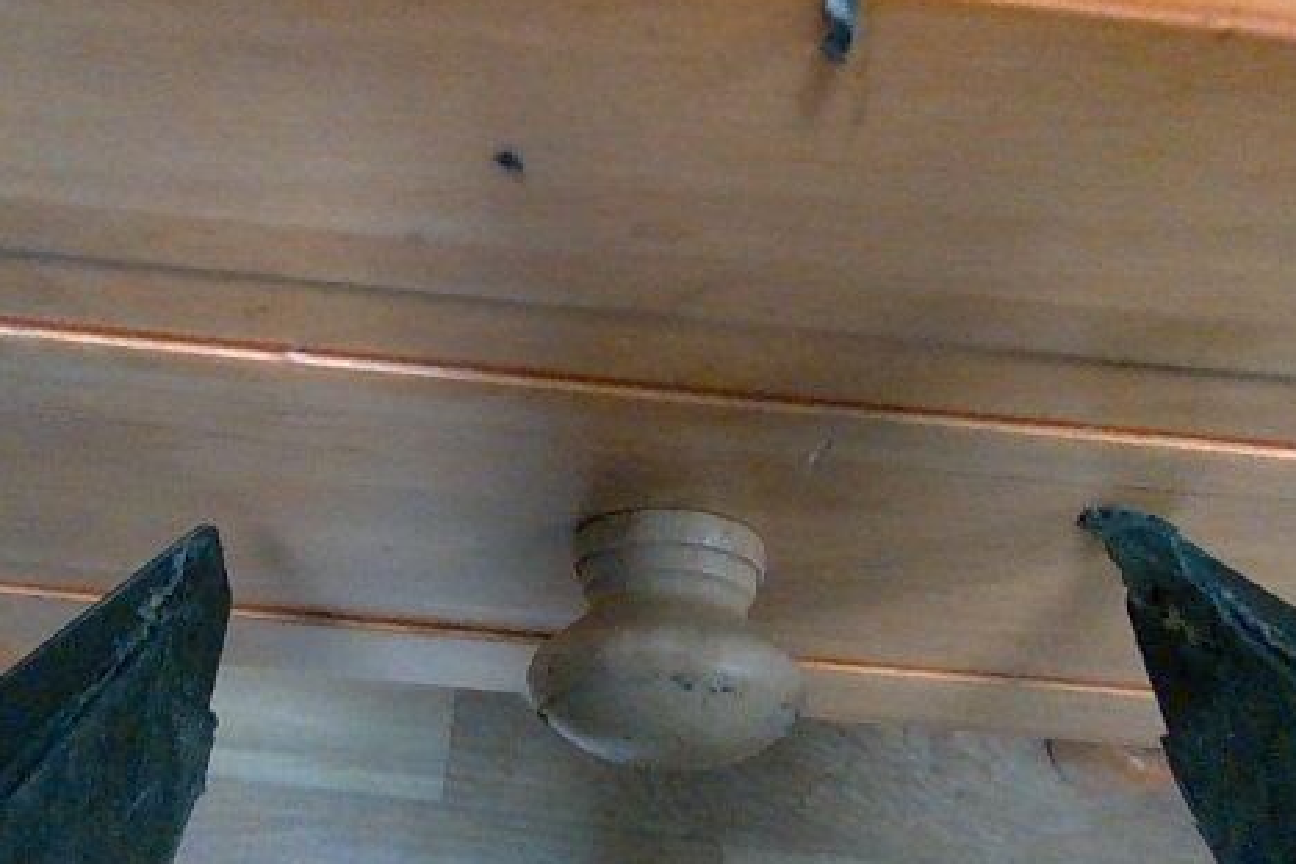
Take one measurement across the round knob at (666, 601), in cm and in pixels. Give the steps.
Actual size ≈ 2.3 cm
Endpoints: (666, 508), (666, 768)
Size in the image = 768 - 508 = 260 px
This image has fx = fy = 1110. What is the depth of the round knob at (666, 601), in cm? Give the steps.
Distance = focal length × actual size / size in the image = 1110 × 2.3 / 260 = 9.8 cm
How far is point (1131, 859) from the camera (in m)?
0.402
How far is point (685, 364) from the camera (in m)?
0.082
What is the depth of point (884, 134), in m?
0.061
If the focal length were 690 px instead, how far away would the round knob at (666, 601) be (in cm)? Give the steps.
Distance = focal length × actual size / size in the image = 690 × 2.3 / 260 = 6.1 cm
